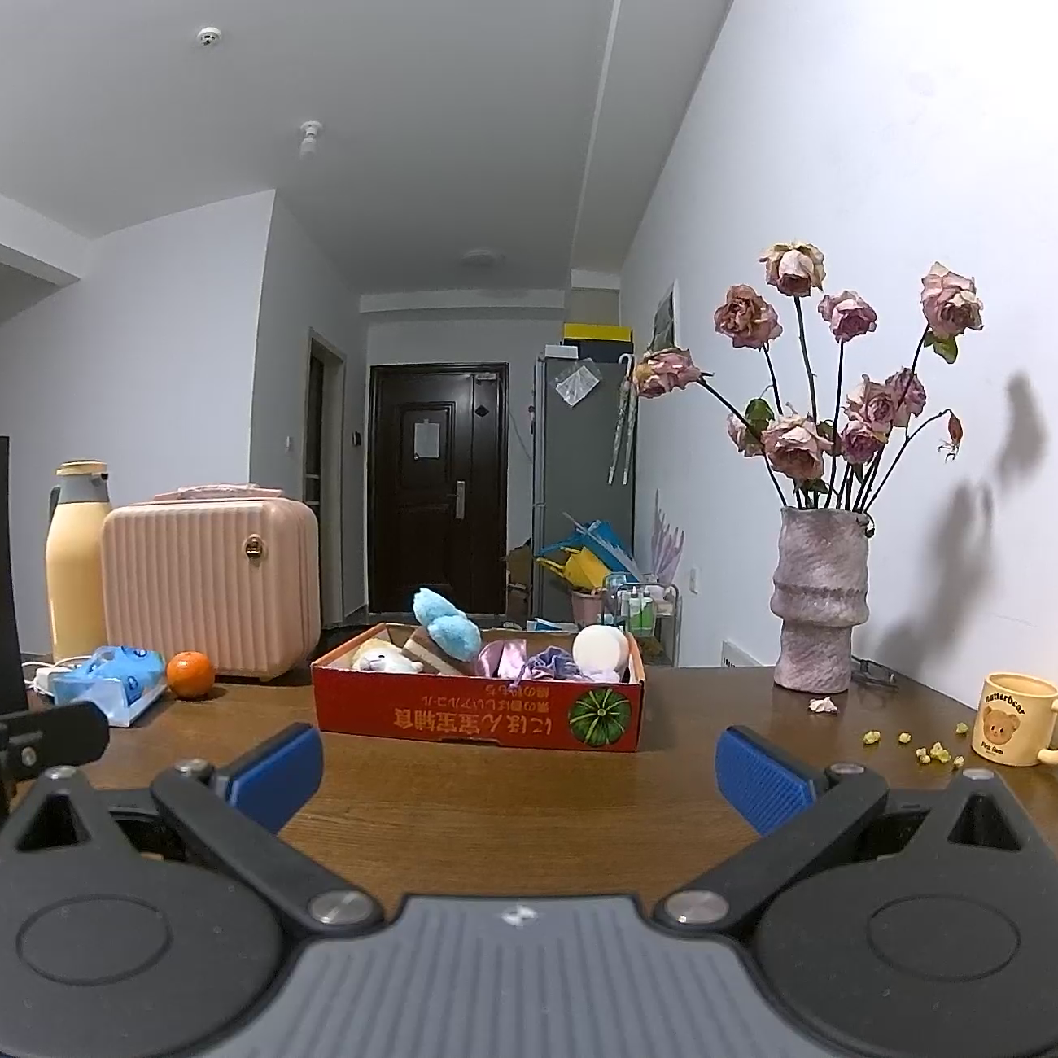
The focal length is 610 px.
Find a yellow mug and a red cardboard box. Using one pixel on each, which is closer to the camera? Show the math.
Yellow mug: at (1019, 710), depth ≈ 43.9 cm
Red cardboard box: at (535, 714), depth ≈ 56.5 cm
Depths: 43.9 < 56.5
Closer to the camera: yellow mug
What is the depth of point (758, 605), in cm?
151.2
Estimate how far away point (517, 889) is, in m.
0.348
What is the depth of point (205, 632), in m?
0.722
